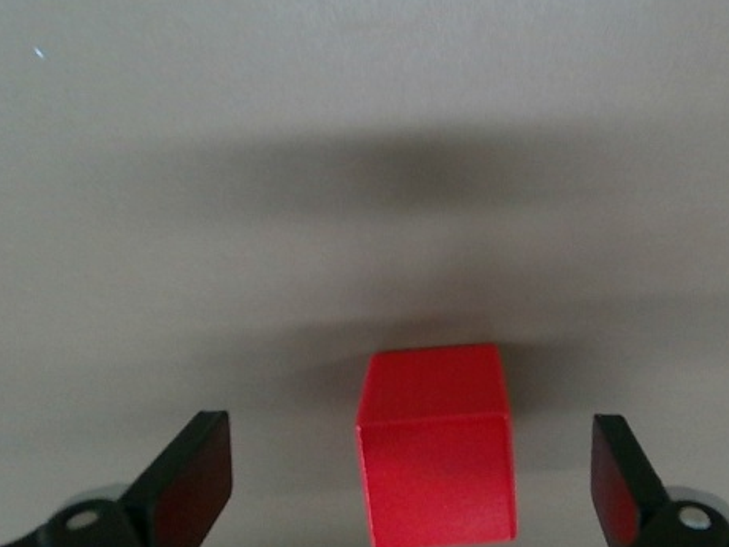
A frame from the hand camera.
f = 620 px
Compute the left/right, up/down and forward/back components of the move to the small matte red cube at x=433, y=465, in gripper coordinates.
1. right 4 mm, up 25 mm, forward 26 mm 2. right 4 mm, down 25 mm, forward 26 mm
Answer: 2
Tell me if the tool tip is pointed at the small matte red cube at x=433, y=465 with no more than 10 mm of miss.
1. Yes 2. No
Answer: 2
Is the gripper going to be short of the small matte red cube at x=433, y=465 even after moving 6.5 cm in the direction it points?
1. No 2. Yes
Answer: 1
